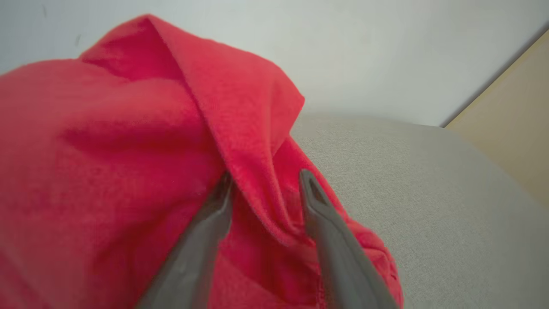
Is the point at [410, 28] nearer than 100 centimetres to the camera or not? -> Yep
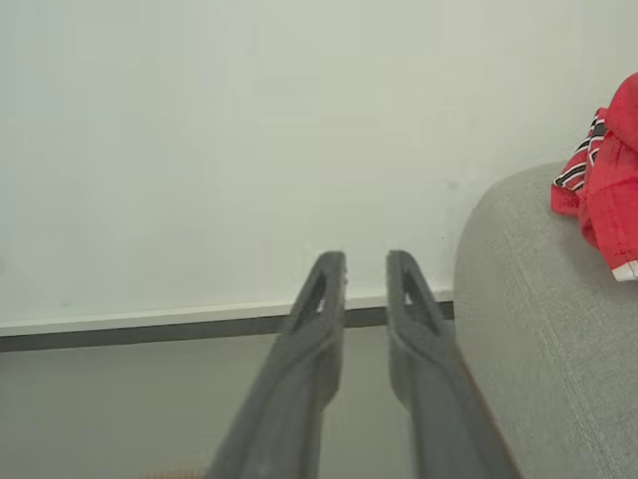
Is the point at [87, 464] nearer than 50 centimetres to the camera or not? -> Nope
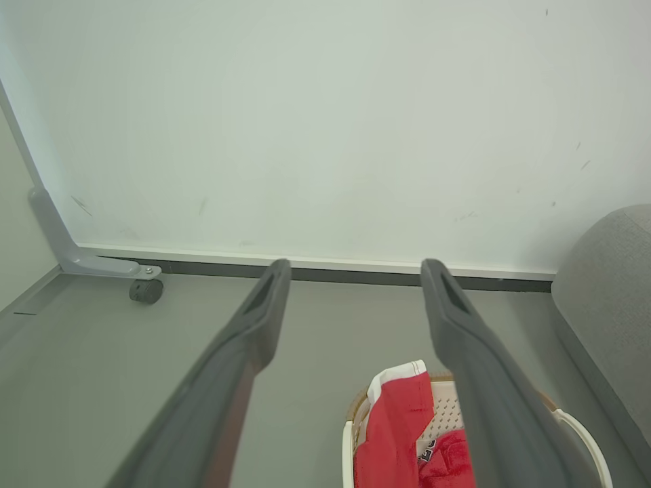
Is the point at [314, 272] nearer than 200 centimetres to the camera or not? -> Yep
